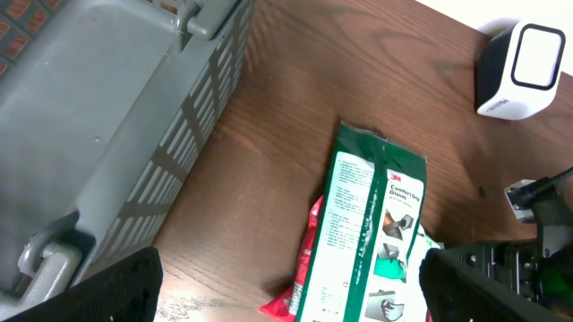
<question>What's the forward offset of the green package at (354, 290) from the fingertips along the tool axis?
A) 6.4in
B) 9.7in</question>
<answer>A)</answer>
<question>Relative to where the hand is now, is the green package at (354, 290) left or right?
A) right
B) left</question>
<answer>A)</answer>
